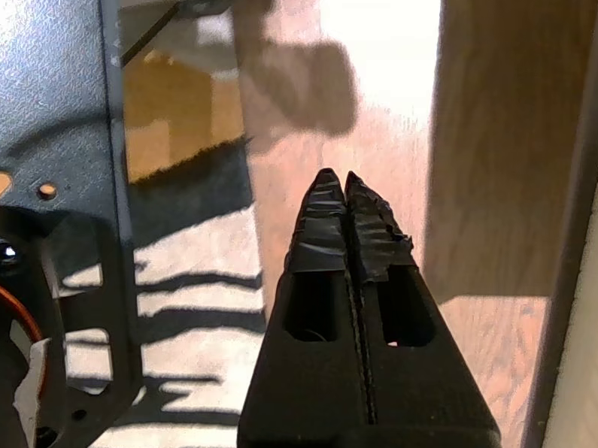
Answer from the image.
Query: From where the camera sits, does the surface at 27,186 lie nearer than the surface at 453,50?
Result: yes
Query: From where the camera sits, does the surface at 465,48 lie nearer than the surface at 22,130?
Result: no
Query: From where the camera sits, does the surface at 29,207 lie nearer than the surface at 577,403?
Result: yes
Query: The surface at 24,37 — depth?
Result: It's roughly 13.8 cm from the lens.
